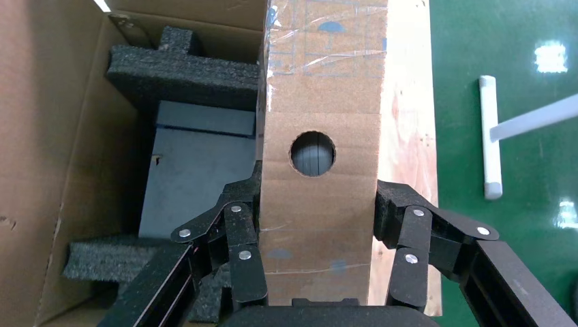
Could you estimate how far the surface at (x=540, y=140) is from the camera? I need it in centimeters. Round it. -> 125
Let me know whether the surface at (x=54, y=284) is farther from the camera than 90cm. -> no
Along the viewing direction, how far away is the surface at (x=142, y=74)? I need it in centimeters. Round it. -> 41
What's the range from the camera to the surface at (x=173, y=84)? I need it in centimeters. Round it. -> 42
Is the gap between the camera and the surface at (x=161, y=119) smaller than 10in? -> no
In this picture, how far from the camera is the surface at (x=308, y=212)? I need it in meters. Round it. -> 0.13
